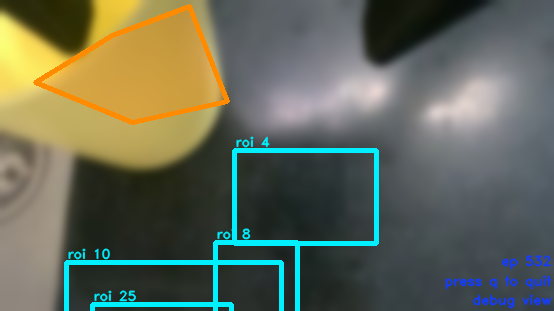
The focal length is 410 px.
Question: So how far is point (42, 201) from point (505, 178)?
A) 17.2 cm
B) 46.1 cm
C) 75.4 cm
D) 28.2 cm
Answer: A) 17.2 cm

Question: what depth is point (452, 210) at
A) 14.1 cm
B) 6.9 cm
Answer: A) 14.1 cm

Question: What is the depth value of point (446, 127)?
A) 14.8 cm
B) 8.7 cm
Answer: A) 14.8 cm

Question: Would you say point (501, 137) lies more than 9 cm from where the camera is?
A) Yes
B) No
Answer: A) Yes

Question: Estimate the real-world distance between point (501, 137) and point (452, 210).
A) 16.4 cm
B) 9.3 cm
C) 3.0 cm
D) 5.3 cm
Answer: C) 3.0 cm

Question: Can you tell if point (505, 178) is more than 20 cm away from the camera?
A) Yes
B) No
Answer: B) No

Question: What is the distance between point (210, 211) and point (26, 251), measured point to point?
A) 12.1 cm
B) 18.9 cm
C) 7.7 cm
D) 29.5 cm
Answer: C) 7.7 cm

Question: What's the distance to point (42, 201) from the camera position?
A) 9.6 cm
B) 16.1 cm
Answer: B) 16.1 cm

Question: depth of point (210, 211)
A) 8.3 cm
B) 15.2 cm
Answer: B) 15.2 cm

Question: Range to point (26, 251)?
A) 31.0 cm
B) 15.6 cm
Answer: B) 15.6 cm

